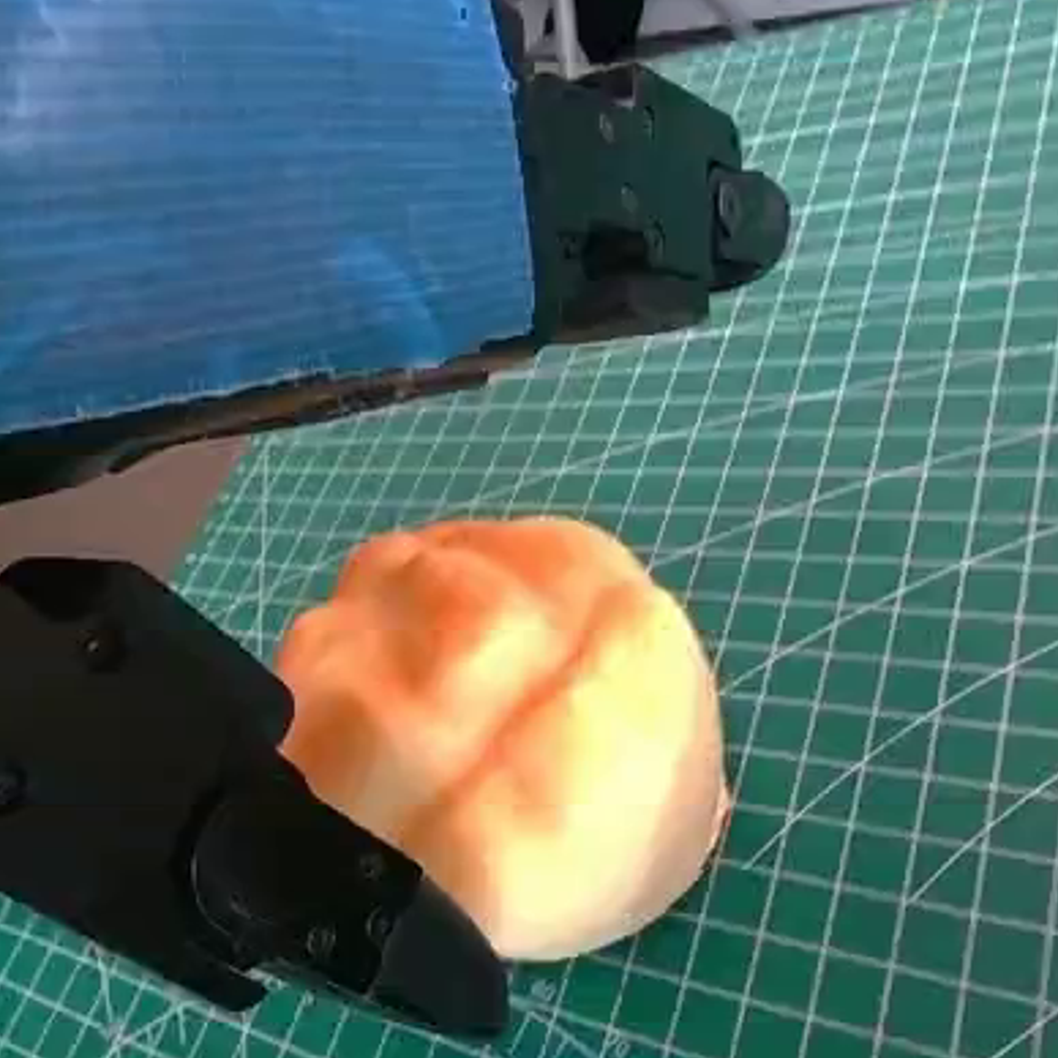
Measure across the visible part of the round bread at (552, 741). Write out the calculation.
True size ~ 7.5 cm
Endpoints: (347, 562), (700, 871)
Size in the image = sqrt((700 - 347)**2 + (871 - 562)**2) = 469 px
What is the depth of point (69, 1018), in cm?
20.9
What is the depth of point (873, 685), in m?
0.17
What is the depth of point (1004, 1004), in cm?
14.0
